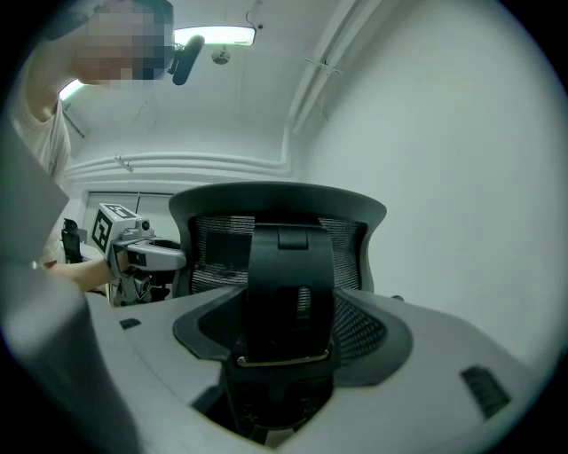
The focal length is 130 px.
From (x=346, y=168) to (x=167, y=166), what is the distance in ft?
6.887

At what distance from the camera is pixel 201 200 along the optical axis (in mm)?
108

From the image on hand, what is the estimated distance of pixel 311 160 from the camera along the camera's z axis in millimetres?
1826

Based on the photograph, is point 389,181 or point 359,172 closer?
point 389,181

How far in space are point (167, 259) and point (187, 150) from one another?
7.767 ft

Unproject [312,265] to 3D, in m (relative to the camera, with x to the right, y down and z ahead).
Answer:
(0.019, 0.029, 0.089)

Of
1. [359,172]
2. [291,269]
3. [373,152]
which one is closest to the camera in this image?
[291,269]

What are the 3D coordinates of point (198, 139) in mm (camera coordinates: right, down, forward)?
(-1375, -1336, 1686)

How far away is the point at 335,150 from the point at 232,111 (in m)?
1.691

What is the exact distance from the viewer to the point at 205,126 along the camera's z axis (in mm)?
1663

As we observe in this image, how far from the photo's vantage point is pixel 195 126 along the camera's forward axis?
1607mm

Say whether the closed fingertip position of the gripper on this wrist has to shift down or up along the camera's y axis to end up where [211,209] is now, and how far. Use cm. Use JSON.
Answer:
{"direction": "up", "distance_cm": 6.6}

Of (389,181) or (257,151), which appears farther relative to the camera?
(257,151)

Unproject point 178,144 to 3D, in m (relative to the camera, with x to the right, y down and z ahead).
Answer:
(-1.677, -1.248, 1.591)

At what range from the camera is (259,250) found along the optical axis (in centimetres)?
9.0

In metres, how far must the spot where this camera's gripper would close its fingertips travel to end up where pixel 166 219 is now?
2.473

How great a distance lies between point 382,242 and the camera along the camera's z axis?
71.8 cm

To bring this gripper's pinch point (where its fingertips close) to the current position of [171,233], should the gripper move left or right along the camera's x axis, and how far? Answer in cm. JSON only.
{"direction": "left", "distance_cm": 176.2}

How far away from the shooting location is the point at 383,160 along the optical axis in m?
0.711

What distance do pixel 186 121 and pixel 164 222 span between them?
1634 mm

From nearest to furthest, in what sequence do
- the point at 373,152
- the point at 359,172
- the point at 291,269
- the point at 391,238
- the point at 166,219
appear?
the point at 291,269 < the point at 391,238 < the point at 373,152 < the point at 359,172 < the point at 166,219

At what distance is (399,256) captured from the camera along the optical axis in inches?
23.53

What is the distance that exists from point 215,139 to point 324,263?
8.037 feet

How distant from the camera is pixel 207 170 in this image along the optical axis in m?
1.656

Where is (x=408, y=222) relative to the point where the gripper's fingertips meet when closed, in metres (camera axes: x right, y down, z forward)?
(0.658, -0.064, 0.458)

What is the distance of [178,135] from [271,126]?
151.7 centimetres

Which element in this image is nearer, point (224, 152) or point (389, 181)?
point (389, 181)
